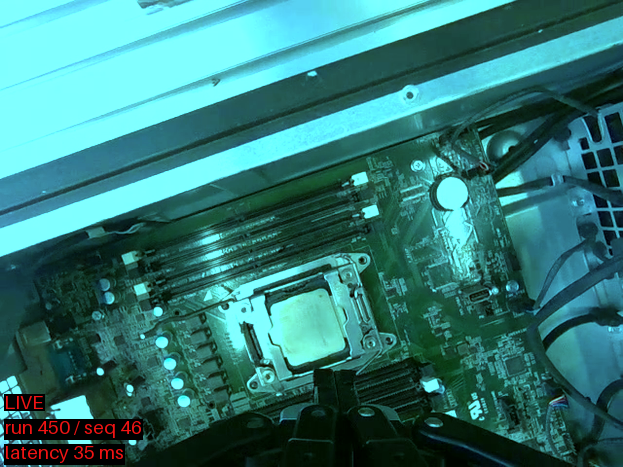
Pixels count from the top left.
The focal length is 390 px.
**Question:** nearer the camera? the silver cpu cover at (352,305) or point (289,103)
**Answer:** Point (289,103)

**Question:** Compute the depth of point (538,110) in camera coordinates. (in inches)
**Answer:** 10.2 inches

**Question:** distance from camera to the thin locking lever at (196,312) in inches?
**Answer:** 9.8 inches

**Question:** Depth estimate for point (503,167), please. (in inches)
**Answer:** 10.0 inches

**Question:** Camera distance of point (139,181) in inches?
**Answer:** 3.9 inches

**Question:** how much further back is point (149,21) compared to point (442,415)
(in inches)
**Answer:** 6.1 inches

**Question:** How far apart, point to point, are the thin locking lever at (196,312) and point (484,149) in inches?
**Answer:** 8.7 inches

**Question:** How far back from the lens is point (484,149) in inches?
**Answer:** 10.4 inches

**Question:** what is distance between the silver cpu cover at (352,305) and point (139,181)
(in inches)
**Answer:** 6.8 inches

